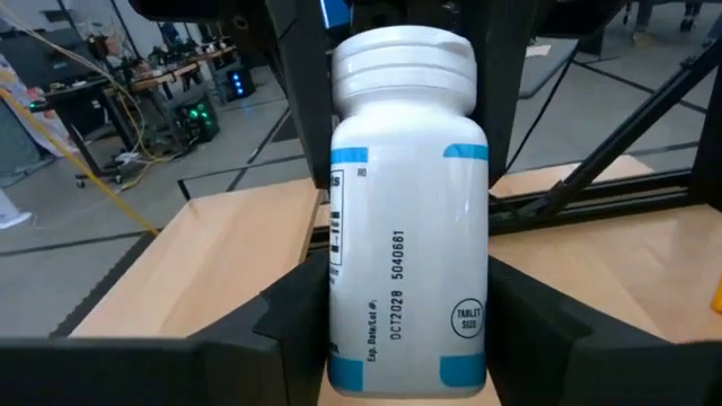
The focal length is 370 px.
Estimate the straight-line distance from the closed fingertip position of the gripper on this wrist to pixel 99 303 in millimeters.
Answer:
347

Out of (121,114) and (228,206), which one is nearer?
(228,206)

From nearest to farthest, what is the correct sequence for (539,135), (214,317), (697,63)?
(214,317)
(697,63)
(539,135)

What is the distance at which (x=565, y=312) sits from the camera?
0.217ft

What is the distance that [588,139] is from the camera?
99.91 inches

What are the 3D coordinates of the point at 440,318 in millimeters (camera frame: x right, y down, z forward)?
(16, 23, 76)

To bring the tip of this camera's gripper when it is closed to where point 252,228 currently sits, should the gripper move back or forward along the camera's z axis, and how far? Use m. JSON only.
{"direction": "forward", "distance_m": 0.295}

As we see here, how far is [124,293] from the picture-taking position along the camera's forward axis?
0.342 meters

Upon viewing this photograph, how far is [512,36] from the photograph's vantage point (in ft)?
0.303

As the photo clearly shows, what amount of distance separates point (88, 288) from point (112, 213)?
1.174 metres

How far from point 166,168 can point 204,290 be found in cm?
402.8

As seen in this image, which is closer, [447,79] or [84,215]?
[447,79]

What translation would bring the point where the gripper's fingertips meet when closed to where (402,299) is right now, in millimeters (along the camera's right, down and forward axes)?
(-2, 0, -34)

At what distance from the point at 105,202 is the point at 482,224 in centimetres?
414.7

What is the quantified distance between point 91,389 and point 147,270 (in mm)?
390

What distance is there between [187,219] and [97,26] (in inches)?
189.54

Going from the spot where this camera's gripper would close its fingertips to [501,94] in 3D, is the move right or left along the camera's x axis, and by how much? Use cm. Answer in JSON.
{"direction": "right", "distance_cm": 2.5}

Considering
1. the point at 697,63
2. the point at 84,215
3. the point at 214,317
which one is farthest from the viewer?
the point at 84,215

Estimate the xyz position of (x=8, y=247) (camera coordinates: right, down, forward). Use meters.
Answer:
(-2.871, 0.325, 2.922)

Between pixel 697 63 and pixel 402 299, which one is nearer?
pixel 402 299

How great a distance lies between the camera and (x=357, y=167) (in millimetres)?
78

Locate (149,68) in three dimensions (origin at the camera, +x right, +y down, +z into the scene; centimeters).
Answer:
(-245.2, -159.4, 414.3)

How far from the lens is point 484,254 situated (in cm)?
8.1

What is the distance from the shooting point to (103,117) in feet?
13.487

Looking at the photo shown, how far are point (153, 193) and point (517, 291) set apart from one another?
373.8 centimetres

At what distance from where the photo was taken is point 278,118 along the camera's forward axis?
4651 mm

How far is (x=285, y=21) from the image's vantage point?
0.288 ft
